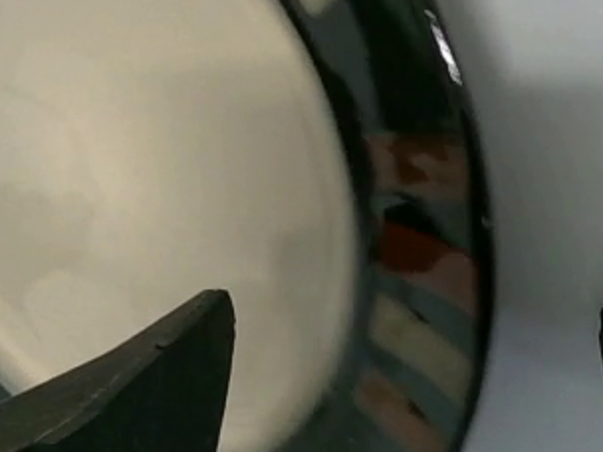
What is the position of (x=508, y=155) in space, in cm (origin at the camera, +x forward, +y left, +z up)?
(14.2, -3.9, 1.3)

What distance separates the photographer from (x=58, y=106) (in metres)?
0.198

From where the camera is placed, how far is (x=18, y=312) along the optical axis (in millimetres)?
236

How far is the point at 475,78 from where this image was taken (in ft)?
0.464

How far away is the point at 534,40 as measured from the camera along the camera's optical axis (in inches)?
5.21

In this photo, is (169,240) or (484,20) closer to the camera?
(484,20)

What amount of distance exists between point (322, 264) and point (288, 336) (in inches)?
0.88

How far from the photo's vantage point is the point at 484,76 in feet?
0.459

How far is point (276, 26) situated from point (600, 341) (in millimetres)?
87

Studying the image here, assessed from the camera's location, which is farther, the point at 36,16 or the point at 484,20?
the point at 36,16

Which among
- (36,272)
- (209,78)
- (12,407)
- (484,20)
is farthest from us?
(36,272)

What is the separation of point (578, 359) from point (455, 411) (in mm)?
27

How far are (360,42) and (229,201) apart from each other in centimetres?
5.6

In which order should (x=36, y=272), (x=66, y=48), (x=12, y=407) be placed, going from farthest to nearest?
1. (x=36, y=272)
2. (x=66, y=48)
3. (x=12, y=407)

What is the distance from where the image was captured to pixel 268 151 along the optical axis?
0.165m

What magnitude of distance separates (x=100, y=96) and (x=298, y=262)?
0.061m

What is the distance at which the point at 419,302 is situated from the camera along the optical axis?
0.478 feet

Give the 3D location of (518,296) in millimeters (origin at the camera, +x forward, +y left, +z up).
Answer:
(152, -43, -14)

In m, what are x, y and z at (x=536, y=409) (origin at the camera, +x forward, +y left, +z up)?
(0.158, -0.049, -0.038)

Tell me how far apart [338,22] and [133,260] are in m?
0.092

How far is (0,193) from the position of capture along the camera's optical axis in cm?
22.2

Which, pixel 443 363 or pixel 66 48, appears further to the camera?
pixel 66 48

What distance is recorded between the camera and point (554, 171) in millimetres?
138
